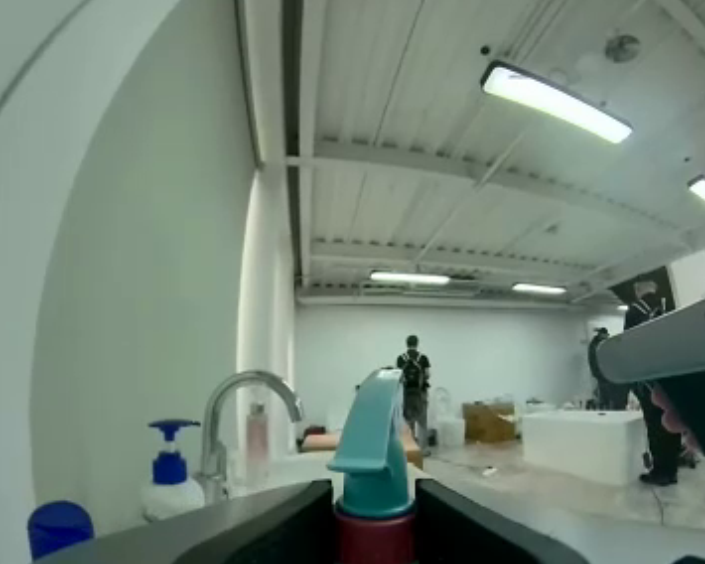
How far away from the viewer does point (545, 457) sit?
8.6 feet

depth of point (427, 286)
16.0 feet

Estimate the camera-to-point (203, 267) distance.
3.7 feet

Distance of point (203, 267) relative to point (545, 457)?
12.2 feet

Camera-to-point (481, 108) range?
6.7 feet

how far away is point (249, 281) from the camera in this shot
6.0 feet

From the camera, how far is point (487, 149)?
7.9 feet

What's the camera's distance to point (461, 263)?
13.6 feet

